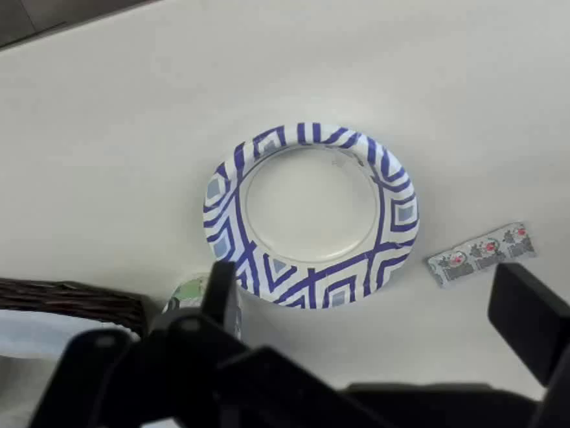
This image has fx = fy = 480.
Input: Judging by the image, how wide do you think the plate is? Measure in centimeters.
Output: Approximately 14.7 centimetres.
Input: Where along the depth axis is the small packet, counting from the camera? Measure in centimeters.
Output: Close to 36.0 centimetres.
